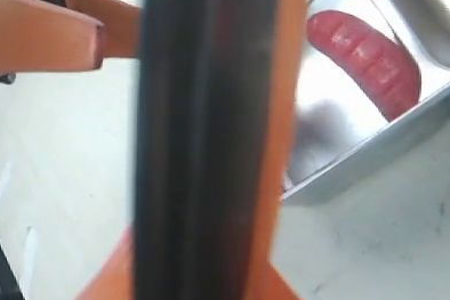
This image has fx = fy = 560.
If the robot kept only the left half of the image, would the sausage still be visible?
no
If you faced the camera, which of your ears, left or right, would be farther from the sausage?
right
